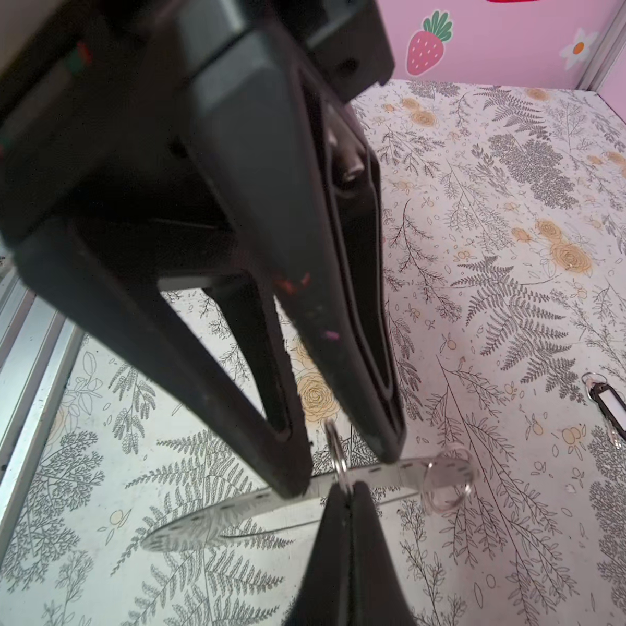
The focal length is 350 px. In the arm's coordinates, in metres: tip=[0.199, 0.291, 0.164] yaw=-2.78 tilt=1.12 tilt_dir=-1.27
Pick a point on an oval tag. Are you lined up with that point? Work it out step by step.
Oval tag: at (615, 407)
Spot straight below the gripper: (313, 550)
Error right in the picture: about 0.242 m
Error up in the picture: about 0.091 m
Picture right, in the arm's axes = (cos(yaw), sin(yaw)) = (cos(-2.78), sin(-2.78)) = (-0.935, -0.354)
Picture up, in the arm's axes = (-sin(yaw), cos(yaw)) = (0.354, -0.935)
Move = error right * picture right + error up * picture up = 0.242 * (-0.935, -0.354) + 0.091 * (0.354, -0.935) = (-0.194, -0.171) m
New position = tip + move = (0.199, 0.291) + (-0.194, -0.171) = (0.005, 0.120) m
Length of the move = sqrt((-0.194)^2 + (-0.171)^2) = 0.259 m
Lined up (within 0.02 m)? 0.259 >= 0.02, so no
